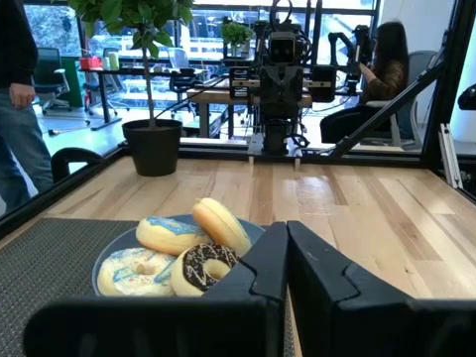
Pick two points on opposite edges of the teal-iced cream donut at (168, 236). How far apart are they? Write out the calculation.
True size ≈ 3.7 cm
Edge pixels: (167, 253), (177, 221)
Size in pixels = √((177 − 167)² + (253 − 221)²) = 34 px
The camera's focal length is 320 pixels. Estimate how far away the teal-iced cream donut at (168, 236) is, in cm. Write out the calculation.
Distance = focal length × true size ÷ size in pixels = 320 × 3.7 ÷ 34 = 34.8 cm
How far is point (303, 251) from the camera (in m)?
0.081
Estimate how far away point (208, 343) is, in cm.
3.6
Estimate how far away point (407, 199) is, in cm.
58.2
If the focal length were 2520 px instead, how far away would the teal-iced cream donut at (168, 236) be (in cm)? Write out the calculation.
Distance = focal length × true size ÷ size in pixels = 2520 × 3.7 ÷ 34 = 274.2 cm
